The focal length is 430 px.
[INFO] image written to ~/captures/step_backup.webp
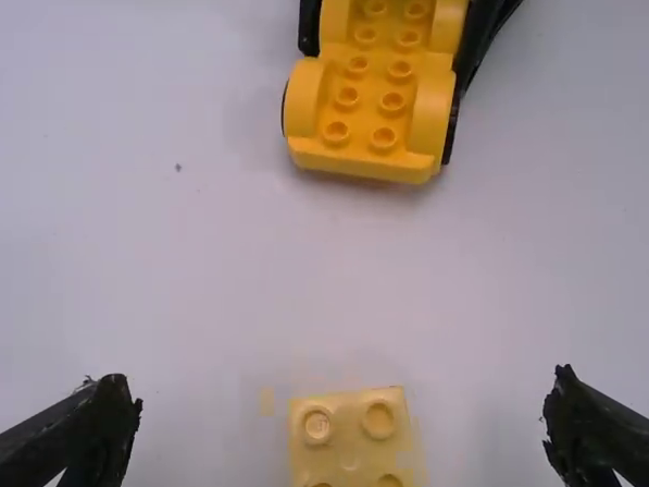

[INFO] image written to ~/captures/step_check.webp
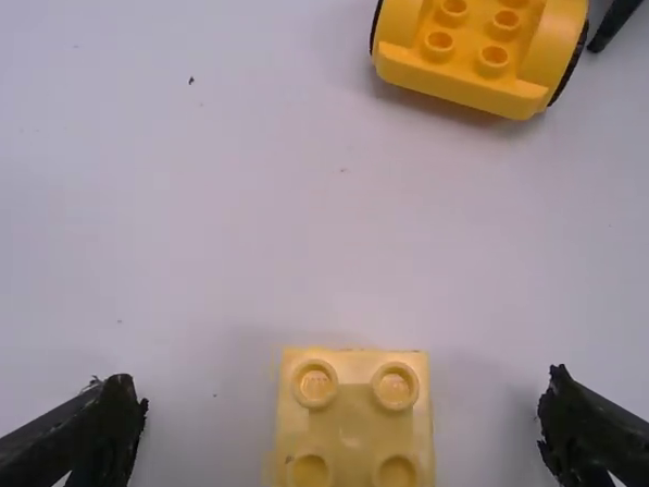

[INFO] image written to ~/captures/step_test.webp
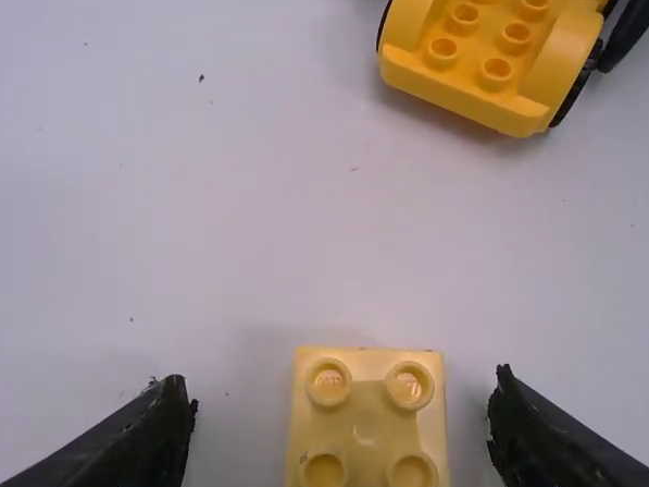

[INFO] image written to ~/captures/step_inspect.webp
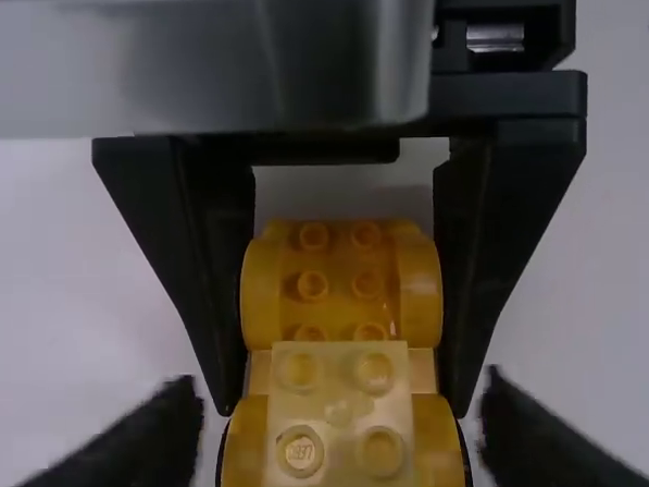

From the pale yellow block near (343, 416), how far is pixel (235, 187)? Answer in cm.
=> 7.1
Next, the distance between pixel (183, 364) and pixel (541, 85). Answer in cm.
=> 12.9
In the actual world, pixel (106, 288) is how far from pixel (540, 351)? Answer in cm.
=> 15.3
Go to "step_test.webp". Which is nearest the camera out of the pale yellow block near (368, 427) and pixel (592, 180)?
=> pale yellow block near (368, 427)
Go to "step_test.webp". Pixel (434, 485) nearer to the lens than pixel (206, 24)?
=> Yep.
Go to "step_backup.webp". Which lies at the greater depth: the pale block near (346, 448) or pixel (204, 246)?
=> pixel (204, 246)
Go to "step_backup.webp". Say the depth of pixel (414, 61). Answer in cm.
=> 15.6
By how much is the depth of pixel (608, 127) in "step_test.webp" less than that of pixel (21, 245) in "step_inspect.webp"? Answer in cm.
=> 3.1
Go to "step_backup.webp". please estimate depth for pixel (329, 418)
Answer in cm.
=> 11.0
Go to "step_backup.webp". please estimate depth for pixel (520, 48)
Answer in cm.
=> 19.0
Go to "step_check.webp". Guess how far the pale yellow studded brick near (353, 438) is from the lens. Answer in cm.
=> 8.4
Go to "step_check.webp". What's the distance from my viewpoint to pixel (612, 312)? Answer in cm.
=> 11.4
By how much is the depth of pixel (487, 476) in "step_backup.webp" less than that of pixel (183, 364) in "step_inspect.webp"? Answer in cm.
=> 2.2
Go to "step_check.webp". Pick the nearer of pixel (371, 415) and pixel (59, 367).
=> pixel (371, 415)
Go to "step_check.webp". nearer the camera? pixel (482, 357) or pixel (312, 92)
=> pixel (482, 357)
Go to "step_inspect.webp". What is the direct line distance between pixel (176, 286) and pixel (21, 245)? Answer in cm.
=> 10.8
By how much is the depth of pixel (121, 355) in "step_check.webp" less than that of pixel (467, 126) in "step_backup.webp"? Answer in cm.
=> 6.0
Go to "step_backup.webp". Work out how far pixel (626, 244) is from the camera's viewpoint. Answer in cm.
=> 14.7
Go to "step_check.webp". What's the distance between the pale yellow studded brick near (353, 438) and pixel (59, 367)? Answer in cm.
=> 8.1
